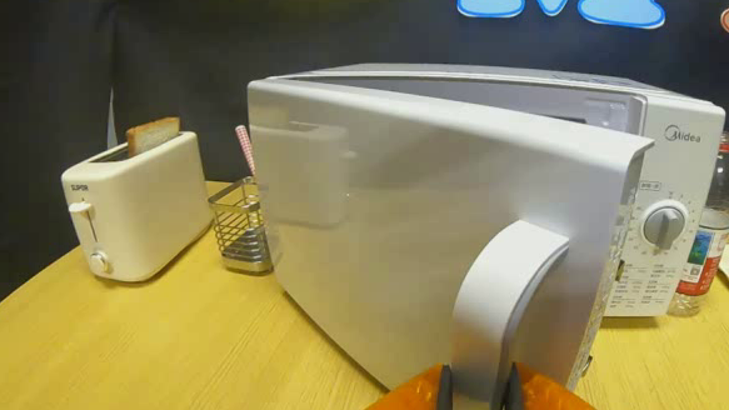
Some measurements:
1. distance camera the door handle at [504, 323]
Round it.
approximately 4 in
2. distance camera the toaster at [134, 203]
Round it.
approximately 18 in
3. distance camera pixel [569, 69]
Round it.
approximately 23 in
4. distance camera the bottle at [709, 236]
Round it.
approximately 11 in
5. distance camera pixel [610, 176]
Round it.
approximately 4 in
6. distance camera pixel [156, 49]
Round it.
approximately 32 in
